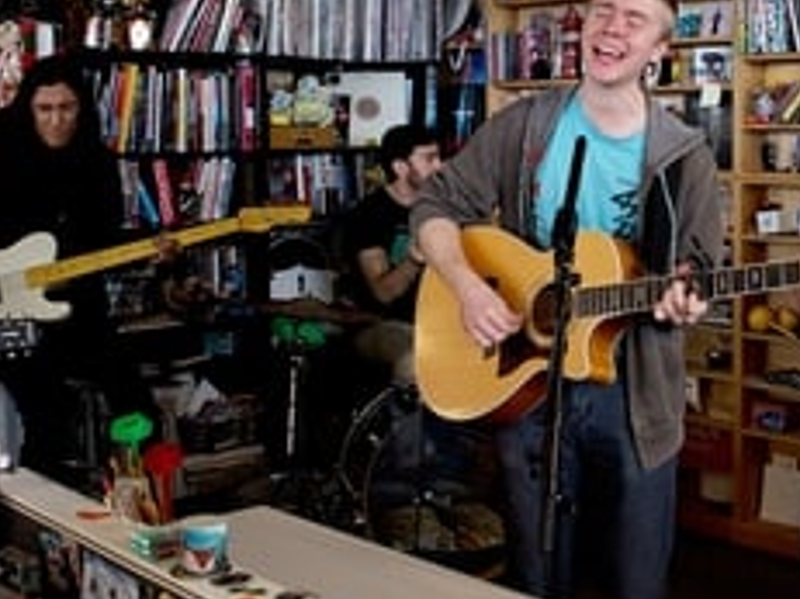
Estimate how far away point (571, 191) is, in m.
1.987
